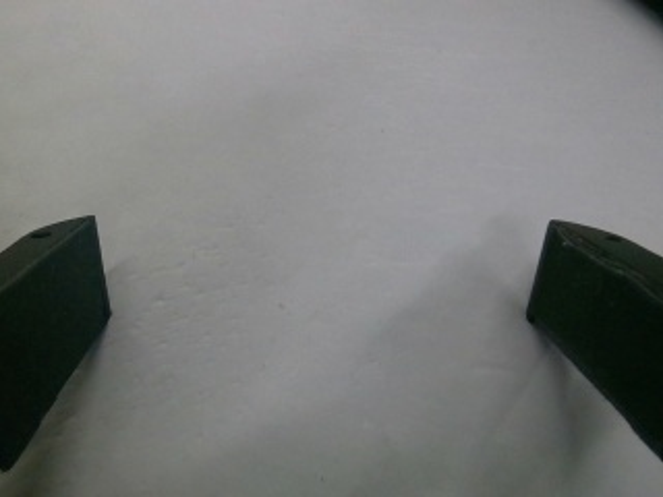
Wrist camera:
the surface at 637,452 distance from viewpoint ... 3.7 inches
depth order the surface at 533,172 vs the surface at 452,353 - farther ... the surface at 533,172
straight-line distance the surface at 637,452 to the surface at 589,469 ... 0.4 inches
the surface at 589,469 camera distance ... 3.6 inches
